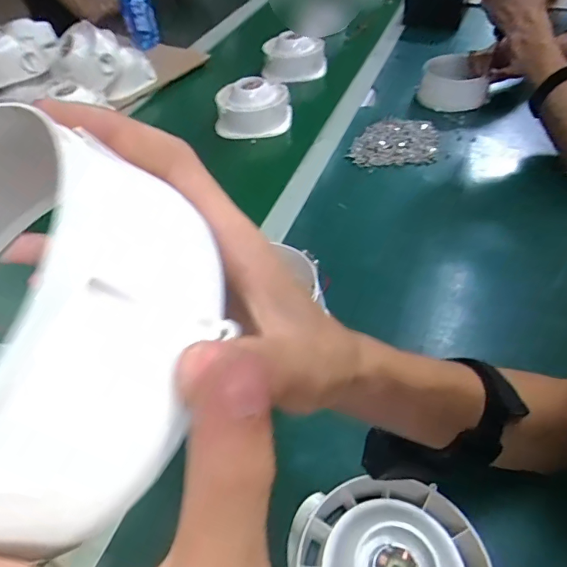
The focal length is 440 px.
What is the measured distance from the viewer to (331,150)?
31.15 inches

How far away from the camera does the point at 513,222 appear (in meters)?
0.605

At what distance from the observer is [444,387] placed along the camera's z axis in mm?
247

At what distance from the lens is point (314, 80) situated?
934 mm

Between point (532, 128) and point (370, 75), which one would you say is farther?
point (370, 75)

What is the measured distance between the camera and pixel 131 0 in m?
0.988

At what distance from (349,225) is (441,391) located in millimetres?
395

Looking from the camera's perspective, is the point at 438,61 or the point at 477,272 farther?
the point at 438,61

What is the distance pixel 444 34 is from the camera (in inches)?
41.04

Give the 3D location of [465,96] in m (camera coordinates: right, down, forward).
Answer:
(0.317, -0.326, 0.773)

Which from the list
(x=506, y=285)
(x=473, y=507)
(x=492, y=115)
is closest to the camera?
(x=473, y=507)

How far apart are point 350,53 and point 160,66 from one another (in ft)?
1.480

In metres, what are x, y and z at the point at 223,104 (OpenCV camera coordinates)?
(-0.105, -0.315, 0.782)

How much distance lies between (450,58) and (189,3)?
3.442 ft

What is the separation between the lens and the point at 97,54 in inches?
32.87

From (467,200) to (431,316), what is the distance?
0.236 metres

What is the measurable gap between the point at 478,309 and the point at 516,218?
191 mm

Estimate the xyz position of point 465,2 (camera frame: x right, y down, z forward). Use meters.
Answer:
(0.425, -0.656, 1.038)

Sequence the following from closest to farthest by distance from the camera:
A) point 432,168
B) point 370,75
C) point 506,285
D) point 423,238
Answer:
point 506,285 → point 423,238 → point 432,168 → point 370,75

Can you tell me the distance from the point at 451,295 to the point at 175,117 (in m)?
0.934

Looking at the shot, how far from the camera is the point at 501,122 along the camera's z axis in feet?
2.414

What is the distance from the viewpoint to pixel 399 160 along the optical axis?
690 millimetres

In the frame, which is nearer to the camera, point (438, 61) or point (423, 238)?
point (423, 238)
